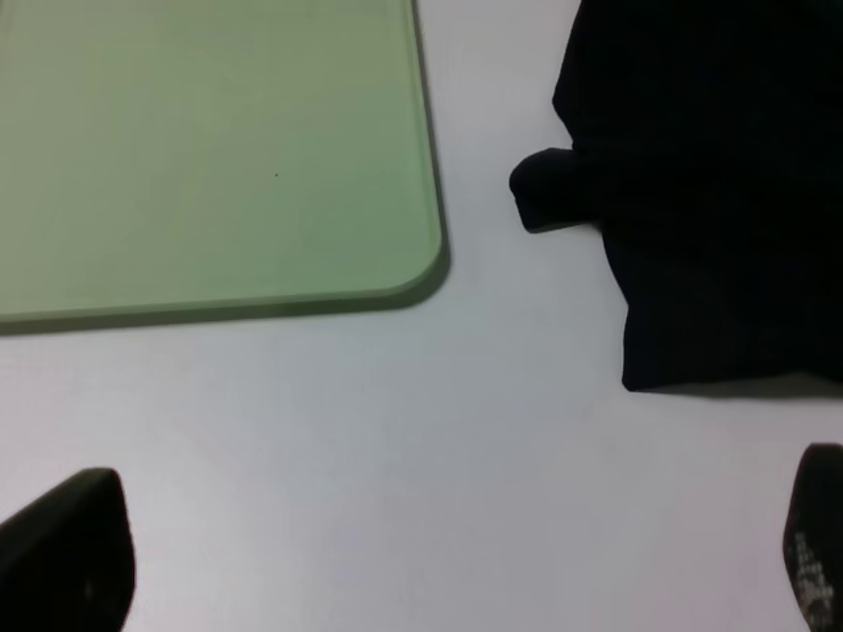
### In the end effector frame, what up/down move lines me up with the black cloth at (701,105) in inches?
0.5in up.

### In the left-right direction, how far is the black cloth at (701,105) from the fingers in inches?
5.6in right.

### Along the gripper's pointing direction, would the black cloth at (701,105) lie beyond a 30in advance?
No.

